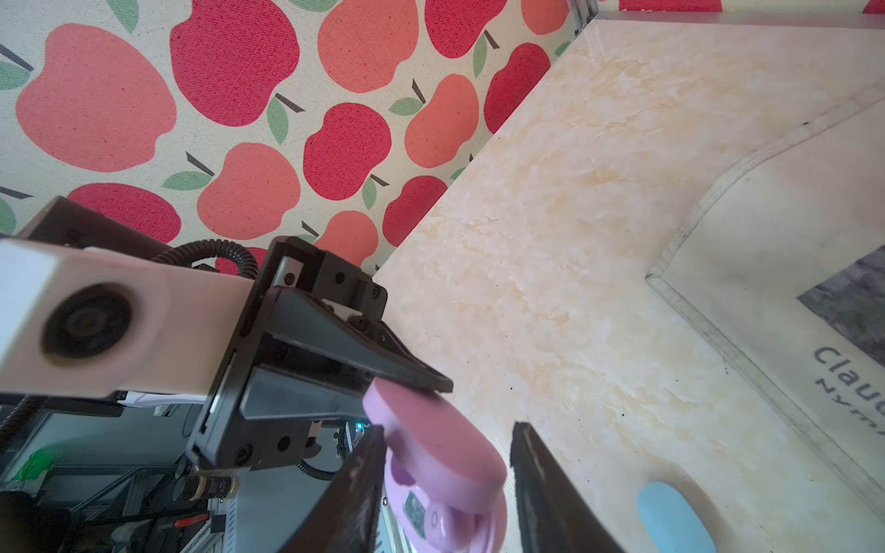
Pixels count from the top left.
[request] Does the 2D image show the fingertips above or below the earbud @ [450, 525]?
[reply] Above.
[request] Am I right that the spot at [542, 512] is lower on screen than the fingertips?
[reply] Yes.
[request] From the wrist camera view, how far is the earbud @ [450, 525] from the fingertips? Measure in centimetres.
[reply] 2.8 centimetres.
